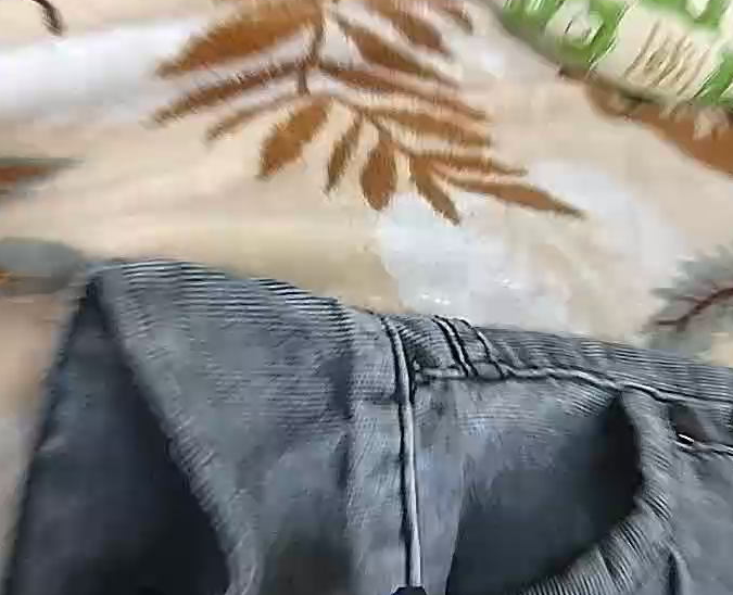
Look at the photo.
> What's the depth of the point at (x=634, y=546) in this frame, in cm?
The depth is 14.6 cm.
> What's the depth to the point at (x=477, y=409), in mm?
It's roughly 154 mm from the lens.
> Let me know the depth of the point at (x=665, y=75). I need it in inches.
Depth: 10.1 in.
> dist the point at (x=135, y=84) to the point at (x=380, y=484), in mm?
Best guess: 126 mm.
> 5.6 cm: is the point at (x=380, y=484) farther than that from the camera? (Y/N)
Y
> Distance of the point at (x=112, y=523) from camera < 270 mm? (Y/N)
Y
